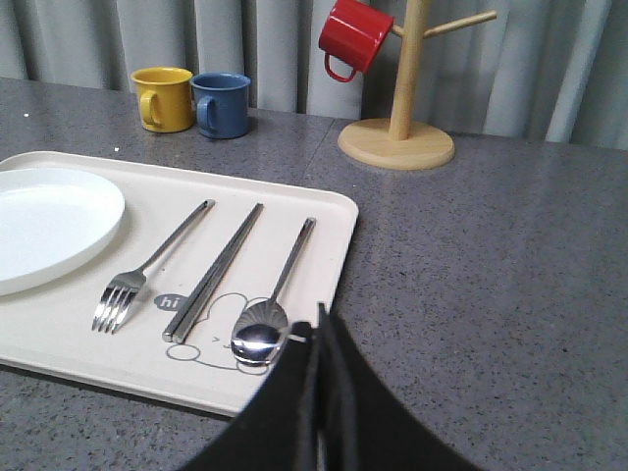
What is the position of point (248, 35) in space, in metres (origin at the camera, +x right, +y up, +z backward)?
(-0.093, 0.281, -0.723)

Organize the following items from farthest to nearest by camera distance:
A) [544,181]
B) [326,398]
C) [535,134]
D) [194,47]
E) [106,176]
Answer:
1. [194,47]
2. [535,134]
3. [544,181]
4. [106,176]
5. [326,398]

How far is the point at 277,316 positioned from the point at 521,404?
16.0 cm

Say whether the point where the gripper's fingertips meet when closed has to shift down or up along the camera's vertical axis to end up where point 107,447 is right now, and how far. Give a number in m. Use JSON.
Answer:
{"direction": "down", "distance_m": 0.087}

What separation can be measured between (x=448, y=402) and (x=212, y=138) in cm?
45.0

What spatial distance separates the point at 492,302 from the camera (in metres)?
0.371

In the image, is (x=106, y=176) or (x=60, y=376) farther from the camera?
(x=106, y=176)

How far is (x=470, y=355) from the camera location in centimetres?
32.4

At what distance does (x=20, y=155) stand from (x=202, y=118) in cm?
20.1

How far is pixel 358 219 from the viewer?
46.9 centimetres

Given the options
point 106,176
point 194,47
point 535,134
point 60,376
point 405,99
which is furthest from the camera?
point 194,47

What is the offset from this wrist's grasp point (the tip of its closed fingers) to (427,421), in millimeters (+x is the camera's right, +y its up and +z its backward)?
(64, -81, -163)

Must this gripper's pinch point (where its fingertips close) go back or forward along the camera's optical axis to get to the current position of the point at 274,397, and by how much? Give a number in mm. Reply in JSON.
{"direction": "back", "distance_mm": 37}

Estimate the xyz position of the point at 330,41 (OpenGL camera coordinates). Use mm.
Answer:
(22, 213, -567)

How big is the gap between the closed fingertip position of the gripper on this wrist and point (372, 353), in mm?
215

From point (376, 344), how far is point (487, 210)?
0.772 ft

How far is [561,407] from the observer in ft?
0.958

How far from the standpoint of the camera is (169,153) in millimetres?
577

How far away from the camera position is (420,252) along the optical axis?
0.425m

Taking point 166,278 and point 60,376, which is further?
point 166,278

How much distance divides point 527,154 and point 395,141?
6.74 inches

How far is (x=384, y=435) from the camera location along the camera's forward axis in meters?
0.069

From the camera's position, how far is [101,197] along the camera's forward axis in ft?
1.528

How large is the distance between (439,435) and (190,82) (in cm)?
49.3

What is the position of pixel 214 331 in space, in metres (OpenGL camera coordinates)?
(-0.066, -0.073, -0.332)

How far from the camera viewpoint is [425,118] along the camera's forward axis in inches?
27.89

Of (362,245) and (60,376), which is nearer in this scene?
(60,376)
